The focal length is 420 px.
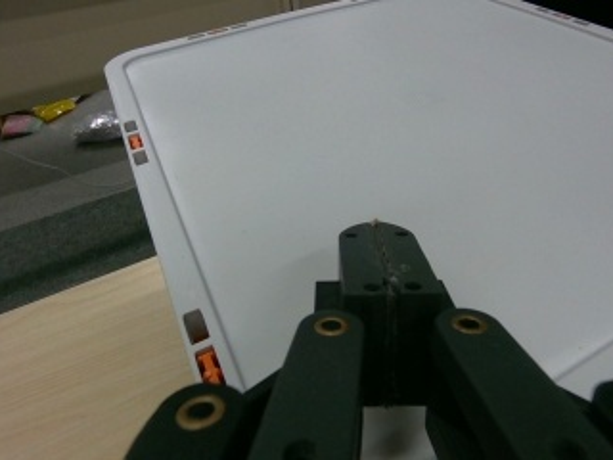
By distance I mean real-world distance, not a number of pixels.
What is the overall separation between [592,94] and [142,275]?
33.1cm

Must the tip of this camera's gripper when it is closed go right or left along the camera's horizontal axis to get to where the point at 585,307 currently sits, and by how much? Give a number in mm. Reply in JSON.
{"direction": "right", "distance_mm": 42}

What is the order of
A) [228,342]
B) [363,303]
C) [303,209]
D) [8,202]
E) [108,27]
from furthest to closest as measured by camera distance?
[8,202], [108,27], [303,209], [228,342], [363,303]

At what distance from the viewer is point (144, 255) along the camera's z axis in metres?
1.297

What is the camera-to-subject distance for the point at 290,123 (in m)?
0.177

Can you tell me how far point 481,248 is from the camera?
106mm

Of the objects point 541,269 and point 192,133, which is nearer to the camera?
point 541,269

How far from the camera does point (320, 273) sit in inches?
3.98

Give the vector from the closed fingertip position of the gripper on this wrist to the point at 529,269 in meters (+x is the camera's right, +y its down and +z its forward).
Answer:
(0.042, 0.003, -0.004)

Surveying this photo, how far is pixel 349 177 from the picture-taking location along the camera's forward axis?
0.489 feet

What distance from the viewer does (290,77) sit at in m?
0.207

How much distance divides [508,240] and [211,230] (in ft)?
0.299

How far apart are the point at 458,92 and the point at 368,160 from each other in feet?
0.211

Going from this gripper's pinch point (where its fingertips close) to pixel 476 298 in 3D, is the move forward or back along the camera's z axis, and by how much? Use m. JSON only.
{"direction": "back", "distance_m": 0.020}

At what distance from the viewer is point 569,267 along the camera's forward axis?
110 mm

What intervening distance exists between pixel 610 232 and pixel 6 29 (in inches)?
58.67

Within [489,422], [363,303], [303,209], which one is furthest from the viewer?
[303,209]

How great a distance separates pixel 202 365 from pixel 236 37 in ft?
0.705

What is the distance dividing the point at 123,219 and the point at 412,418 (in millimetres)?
1486

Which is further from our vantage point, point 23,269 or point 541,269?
point 23,269

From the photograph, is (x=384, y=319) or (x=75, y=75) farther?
(x=75, y=75)

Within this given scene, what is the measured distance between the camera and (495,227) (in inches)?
4.90

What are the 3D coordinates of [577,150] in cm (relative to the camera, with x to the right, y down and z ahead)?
(10.0, -2.9, 14.5)

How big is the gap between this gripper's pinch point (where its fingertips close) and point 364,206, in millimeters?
22

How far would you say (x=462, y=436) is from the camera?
62mm

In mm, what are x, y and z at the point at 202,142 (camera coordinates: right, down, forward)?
(-42, -35, 171)

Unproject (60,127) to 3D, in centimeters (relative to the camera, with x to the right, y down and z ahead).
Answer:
(-108.6, -45.5, 192.6)
